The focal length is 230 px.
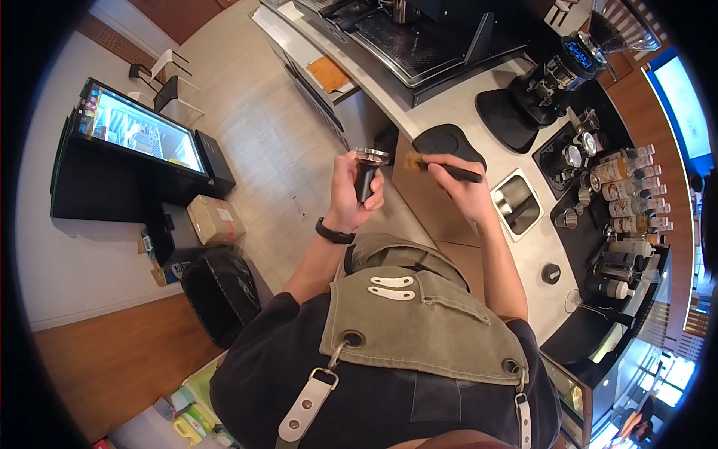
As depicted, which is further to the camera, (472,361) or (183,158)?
(183,158)

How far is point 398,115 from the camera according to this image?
0.600m

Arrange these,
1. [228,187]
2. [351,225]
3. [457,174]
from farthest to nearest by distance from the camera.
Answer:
[228,187] > [351,225] > [457,174]

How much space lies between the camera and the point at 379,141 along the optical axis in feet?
4.027

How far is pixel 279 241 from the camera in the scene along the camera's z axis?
1.516 metres

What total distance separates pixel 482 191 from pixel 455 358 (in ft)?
0.842

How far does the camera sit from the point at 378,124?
45.71 inches

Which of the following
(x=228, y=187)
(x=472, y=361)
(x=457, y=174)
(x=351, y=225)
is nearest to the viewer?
(x=472, y=361)

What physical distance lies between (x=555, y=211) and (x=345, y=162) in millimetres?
679

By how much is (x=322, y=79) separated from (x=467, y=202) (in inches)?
27.17

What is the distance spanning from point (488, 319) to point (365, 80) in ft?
2.342

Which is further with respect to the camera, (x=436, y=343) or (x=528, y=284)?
(x=528, y=284)

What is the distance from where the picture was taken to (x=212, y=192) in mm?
1348

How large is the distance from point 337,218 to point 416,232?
3.791 ft

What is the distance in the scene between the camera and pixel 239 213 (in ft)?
5.069

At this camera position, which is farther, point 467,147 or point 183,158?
point 183,158

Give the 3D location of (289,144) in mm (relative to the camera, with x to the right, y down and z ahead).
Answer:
(-572, -597, 1534)

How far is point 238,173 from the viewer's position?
1.541m

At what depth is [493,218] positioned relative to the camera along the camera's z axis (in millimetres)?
348

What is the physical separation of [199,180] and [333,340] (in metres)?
1.580

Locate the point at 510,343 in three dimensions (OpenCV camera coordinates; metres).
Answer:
(0.187, 0.154, 0.231)

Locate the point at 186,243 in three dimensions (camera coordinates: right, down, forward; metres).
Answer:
(-1.193, 0.112, 1.159)

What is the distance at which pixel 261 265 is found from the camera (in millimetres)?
1510
